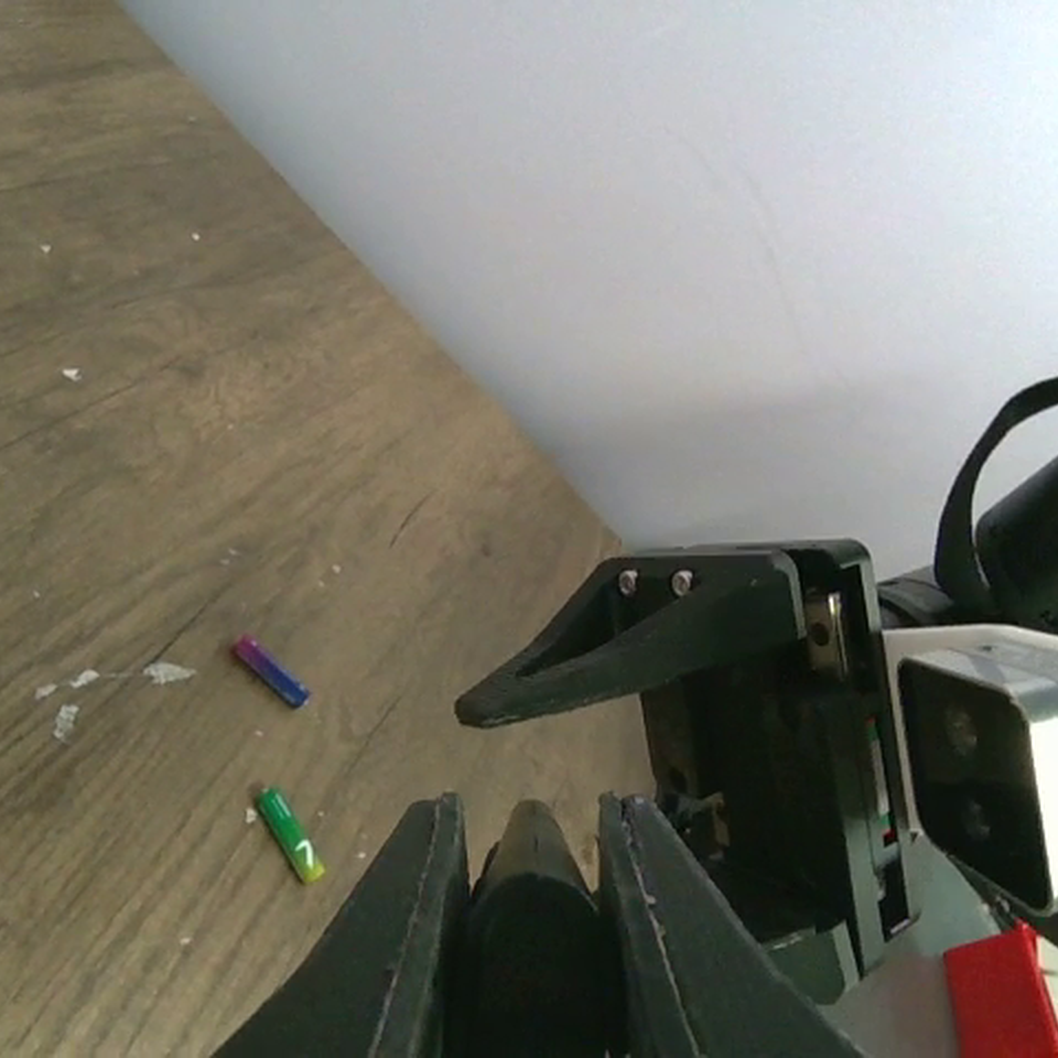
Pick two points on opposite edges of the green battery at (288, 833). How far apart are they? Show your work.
Physical size: about 4.4 cm
Edges: (263, 793), (317, 878)
Size in pixels = sqrt((317 - 263)^2 + (878 - 793)^2) = 101 px
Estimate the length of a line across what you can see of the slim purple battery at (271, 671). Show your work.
Physical size: about 4.2 cm
Edges: (239, 642), (304, 702)
Size in pixels = sqrt((304 - 239)^2 + (702 - 642)^2) = 88 px
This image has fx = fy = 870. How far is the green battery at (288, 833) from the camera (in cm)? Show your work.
Depth = focal length * physical size / size in pixels = 870 * 4.4 / 101 = 37.9 cm
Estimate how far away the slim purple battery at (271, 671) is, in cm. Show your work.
Depth = focal length * physical size / size in pixels = 870 * 4.2 / 88 = 41.5 cm
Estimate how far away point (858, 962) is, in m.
0.21
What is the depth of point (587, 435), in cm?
77.9
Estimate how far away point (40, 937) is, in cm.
29.0
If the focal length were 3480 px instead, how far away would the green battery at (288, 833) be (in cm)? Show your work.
Depth = focal length * physical size / size in pixels = 3480 * 4.4 / 101 = 151.6 cm
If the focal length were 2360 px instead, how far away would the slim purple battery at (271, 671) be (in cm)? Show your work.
Depth = focal length * physical size / size in pixels = 2360 * 4.2 / 88 = 112.6 cm
